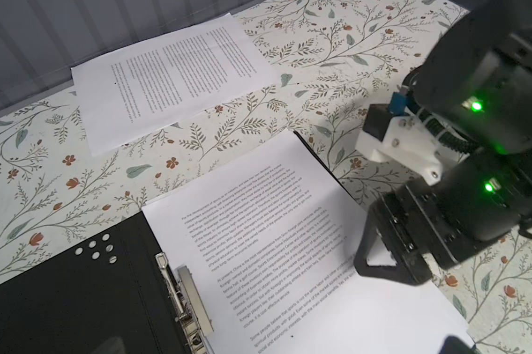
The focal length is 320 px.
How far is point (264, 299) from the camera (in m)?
0.321
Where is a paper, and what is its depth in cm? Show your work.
Location: (144, 86)
Endpoints: (81, 113), (251, 42)
Size in the image = sqrt((251 - 81)^2 + (113 - 42)^2) = 184 px
Real size: about 29.5 cm
Depth = focal length * real size / size in the image = 320 * 29.5 / 184 = 51.3 cm
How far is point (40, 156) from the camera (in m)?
0.434
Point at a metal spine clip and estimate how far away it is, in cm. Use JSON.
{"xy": [184, 298], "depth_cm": 31.6}
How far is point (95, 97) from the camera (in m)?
0.495
